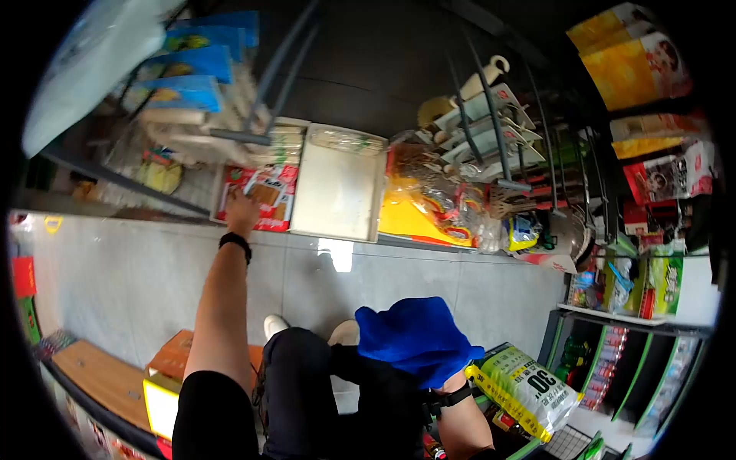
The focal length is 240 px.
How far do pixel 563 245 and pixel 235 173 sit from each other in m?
1.20

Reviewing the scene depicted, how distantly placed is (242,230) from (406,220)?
0.59 metres

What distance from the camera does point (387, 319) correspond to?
0.31 meters

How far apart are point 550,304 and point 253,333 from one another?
1.81 metres

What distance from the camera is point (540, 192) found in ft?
1.28

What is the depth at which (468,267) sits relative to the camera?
1085 mm

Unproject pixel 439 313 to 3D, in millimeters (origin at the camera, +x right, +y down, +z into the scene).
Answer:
(95, 109, 285)

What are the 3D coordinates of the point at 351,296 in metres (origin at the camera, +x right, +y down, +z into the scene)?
(-0.065, 0.265, 0.909)

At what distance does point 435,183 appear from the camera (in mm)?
704

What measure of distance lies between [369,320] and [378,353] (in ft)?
0.18

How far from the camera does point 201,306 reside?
241 mm

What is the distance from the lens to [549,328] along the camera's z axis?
1.19 meters

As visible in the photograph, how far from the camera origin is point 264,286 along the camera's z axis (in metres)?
0.80

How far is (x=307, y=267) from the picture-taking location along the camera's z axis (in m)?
0.86

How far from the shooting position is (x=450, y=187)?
70.3cm

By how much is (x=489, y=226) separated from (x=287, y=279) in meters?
0.78

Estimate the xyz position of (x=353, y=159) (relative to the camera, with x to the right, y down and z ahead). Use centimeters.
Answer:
(-4.4, -22.2, 72.1)

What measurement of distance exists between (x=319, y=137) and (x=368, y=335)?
0.57 metres
